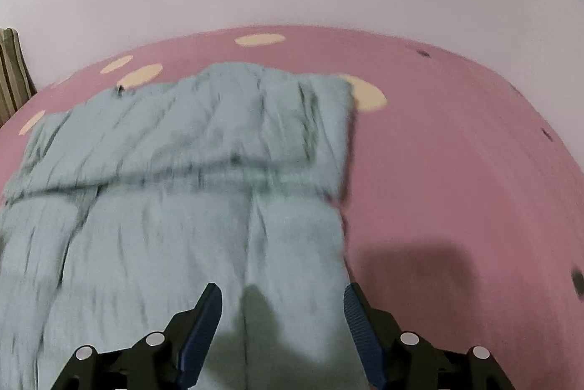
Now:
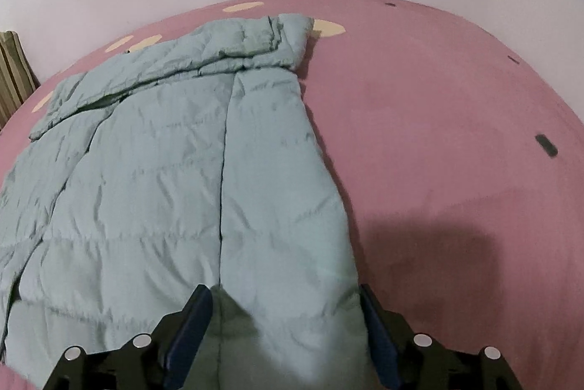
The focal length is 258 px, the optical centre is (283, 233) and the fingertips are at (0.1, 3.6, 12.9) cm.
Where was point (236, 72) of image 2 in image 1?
[254, 192]
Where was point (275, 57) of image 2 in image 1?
[312, 175]
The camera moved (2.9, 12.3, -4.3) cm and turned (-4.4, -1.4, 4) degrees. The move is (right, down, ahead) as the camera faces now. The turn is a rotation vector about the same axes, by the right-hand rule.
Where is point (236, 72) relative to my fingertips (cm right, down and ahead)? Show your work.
In image 1: (254, 192)
Lens distortion: too large to triangulate
Depth by eye ≈ 22.4 cm
Right of the camera ≈ -4.9 cm
Down from the camera ≈ -16.5 cm
Offset = (right, down, depth) - fingertips = (-4.9, -16.5, 22.4) - (0.1, 3.6, 12.9) = (-5.0, -20.1, 9.5) cm
Would closing now pinch that exact spot? no
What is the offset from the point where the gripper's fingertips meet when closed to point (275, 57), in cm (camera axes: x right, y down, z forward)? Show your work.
In image 1: (312, 175)
Lens distortion: too large to triangulate
Depth by eye ≈ 22.5 cm
Right of the camera ≈ -0.8 cm
Down from the camera ≈ -18.4 cm
Offset = (right, down, depth) - fingertips = (-0.8, -18.4, 22.5) - (0.1, 3.6, 12.9) = (-0.9, -22.0, 9.6) cm
Would closing now pinch that exact spot? no
